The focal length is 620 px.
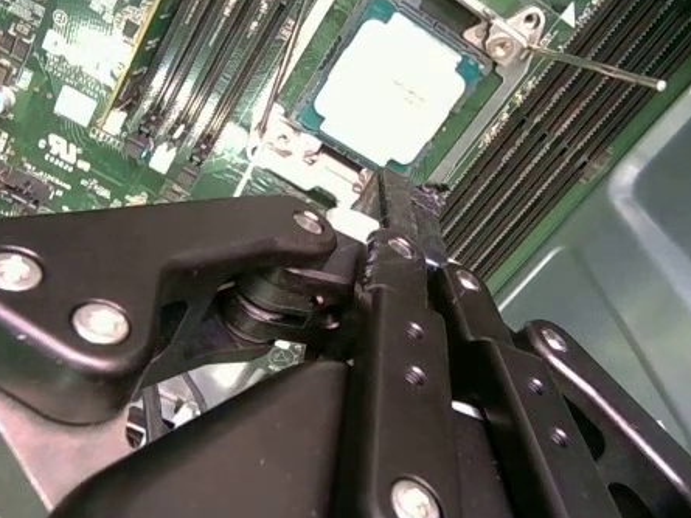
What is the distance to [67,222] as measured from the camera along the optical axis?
8.0 cm

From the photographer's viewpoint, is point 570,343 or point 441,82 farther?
point 441,82

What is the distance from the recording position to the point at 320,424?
0.076 m

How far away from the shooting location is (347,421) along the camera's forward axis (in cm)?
7.5

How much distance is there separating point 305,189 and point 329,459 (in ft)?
0.568

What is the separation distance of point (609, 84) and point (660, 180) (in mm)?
39

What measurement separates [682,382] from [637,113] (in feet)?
0.342

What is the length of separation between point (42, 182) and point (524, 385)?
0.715ft

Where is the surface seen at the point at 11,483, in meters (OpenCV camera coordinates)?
(-0.034, 0.023, 0.062)

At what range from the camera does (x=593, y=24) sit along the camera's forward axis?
20.6 cm

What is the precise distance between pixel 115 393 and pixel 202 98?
17.4 cm

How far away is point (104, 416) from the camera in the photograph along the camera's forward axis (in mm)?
68

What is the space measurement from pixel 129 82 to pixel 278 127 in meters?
0.054

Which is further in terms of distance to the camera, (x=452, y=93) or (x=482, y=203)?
(x=482, y=203)

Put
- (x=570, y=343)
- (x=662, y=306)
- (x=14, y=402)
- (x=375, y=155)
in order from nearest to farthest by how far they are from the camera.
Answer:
(x=14, y=402) → (x=570, y=343) → (x=662, y=306) → (x=375, y=155)

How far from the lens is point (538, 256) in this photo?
0.255m

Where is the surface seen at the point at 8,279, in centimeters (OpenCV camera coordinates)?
(-3.7, 0.2, 6.7)

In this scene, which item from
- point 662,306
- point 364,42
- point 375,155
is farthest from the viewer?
point 375,155

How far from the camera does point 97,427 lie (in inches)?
2.70

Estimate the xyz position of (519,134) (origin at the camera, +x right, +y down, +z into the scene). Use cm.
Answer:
(6.5, -4.7, 22.6)

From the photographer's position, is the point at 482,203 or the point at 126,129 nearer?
the point at 126,129

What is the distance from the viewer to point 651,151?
229 millimetres

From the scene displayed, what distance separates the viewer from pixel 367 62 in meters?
0.210
